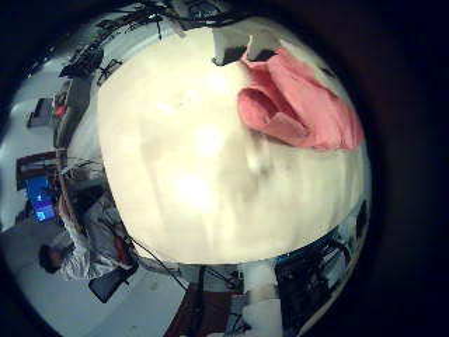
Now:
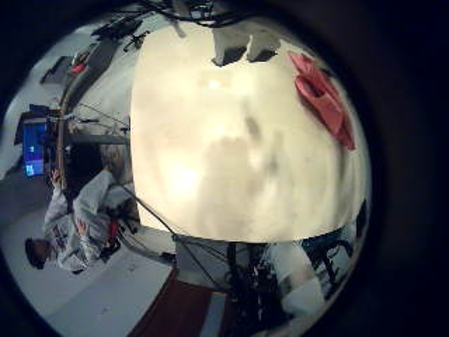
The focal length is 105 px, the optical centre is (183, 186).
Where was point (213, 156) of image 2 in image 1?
[164, 213]
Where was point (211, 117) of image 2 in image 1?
[154, 186]
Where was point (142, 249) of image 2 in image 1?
[159, 268]
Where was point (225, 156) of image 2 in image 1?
[171, 213]
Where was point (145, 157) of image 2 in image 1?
[127, 215]
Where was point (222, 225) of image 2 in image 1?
[187, 254]
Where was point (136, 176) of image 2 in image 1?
[126, 226]
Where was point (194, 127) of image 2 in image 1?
[147, 194]
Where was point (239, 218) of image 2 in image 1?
[196, 250]
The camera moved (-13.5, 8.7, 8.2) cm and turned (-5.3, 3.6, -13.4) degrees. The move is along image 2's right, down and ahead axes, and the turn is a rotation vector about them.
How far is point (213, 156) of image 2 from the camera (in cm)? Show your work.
Match in image 1: (164, 213)
Lens distortion: small
With the camera's turn undone = (164, 213) rotated by (5.3, -3.6, 13.4) degrees = (153, 197)
Parallax in x = 153 − 213 = -60 px
Pixels from centre = 153 − 183 = -30 px
Depth = (focal length × move right − pixels from centre × move ahead) ÷ parallax = (105 × (-13.5) − (-30) × 8.2) ÷ (-60) = (-1417.5 − (-246)) ÷ (-60) = -1171.5 ÷ (-60) = 19.5 cm
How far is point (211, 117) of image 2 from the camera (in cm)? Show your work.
Match in image 1: (154, 186)
Lens distortion: too large to triangulate
Depth ≈ 16.9 cm
